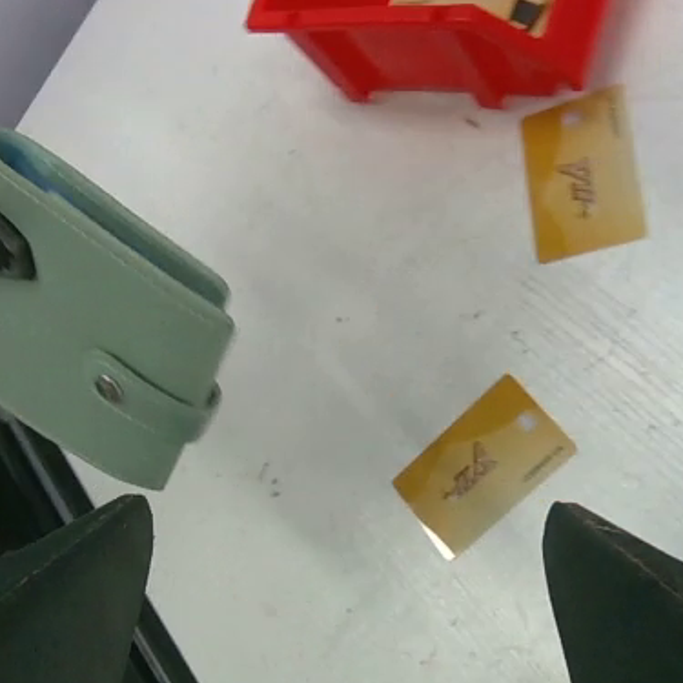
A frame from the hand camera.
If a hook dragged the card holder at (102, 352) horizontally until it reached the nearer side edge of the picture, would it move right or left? left
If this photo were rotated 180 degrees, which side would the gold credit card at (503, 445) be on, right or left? left
